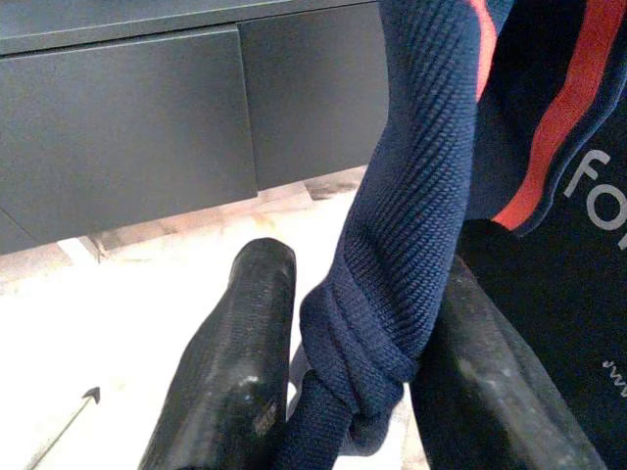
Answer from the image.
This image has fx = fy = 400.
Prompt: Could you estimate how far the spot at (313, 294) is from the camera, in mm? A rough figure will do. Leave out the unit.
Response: 75

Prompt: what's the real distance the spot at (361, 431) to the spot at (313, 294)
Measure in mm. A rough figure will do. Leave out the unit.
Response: 27

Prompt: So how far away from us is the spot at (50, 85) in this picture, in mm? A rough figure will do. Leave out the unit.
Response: 444

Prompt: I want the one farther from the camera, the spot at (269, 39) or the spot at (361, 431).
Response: spot at (269, 39)

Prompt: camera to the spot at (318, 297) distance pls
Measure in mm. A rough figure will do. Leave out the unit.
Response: 73

